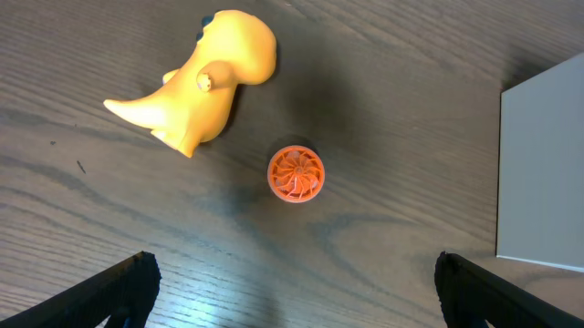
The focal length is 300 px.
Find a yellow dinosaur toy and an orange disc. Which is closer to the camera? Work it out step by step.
Yellow dinosaur toy: pixel (183, 110), depth ~ 22.5 cm
Orange disc: pixel (297, 168), depth ~ 26.1 cm
Comparison: 22.5 < 26.1
Closer: yellow dinosaur toy
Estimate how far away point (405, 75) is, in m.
0.326
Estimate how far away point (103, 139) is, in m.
0.269
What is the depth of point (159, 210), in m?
0.265
